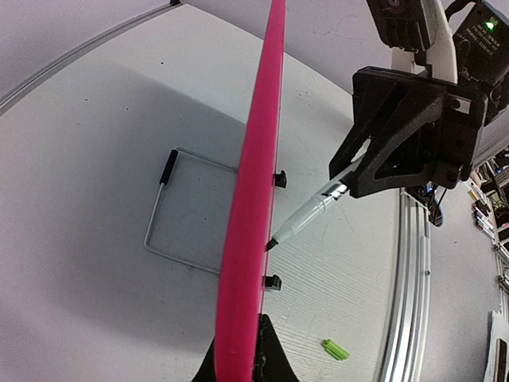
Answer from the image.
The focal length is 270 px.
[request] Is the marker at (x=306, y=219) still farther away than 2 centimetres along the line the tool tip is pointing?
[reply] yes
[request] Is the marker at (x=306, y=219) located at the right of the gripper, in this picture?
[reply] yes
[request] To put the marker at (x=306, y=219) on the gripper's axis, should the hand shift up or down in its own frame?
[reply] up
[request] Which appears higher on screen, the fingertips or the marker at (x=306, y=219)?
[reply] the marker at (x=306, y=219)
